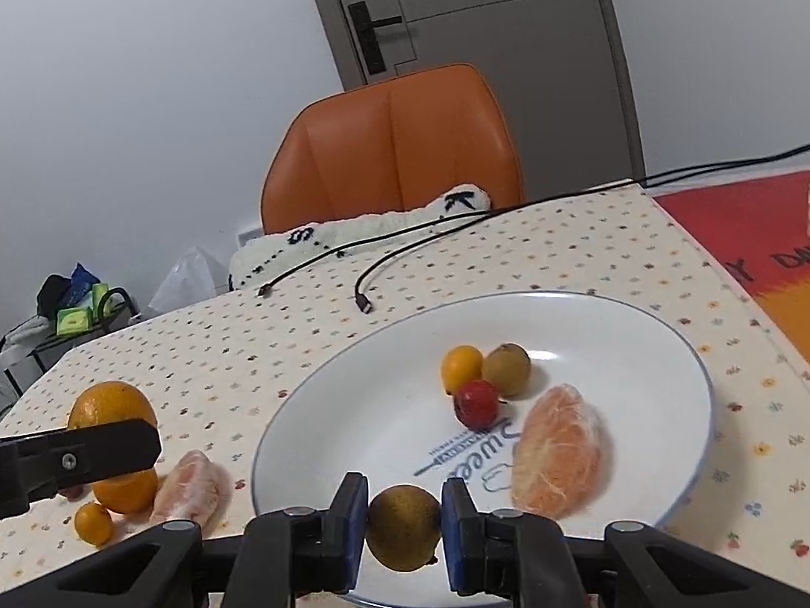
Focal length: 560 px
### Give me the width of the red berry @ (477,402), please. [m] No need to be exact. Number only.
0.02

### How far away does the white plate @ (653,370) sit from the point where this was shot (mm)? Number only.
242

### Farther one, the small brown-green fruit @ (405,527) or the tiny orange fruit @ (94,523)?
tiny orange fruit

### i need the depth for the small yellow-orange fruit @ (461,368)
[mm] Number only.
297

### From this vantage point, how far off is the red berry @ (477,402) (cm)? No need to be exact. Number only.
27

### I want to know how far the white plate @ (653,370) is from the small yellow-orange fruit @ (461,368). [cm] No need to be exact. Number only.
10

